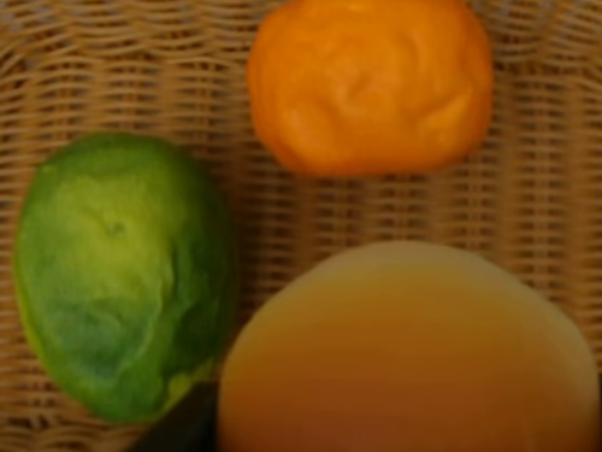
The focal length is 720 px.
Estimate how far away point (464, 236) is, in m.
0.267
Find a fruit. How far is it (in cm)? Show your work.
Pixel: (124, 253)
Edge pixels: (125, 134), (125, 421)
Apparent span = 421 - 134 = 287 px
True span ≈ 8.2 cm
Depth = focal length * true span / apparent span = 720 * 8.2 / 287 = 20.6 cm
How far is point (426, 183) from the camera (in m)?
0.271
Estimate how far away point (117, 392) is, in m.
0.198
